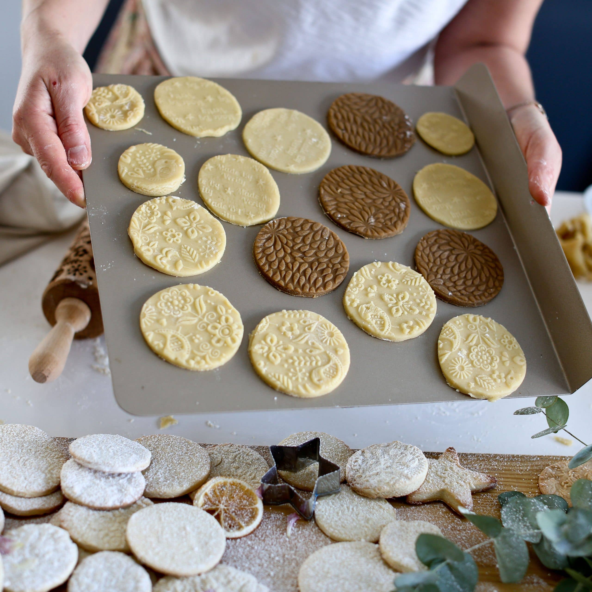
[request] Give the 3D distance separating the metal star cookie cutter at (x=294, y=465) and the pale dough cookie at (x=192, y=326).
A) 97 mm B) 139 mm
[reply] B) 139 mm
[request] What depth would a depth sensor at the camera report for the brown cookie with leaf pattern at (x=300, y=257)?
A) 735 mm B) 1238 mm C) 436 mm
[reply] A) 735 mm
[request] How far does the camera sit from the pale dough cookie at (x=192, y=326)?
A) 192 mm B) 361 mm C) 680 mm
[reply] C) 680 mm
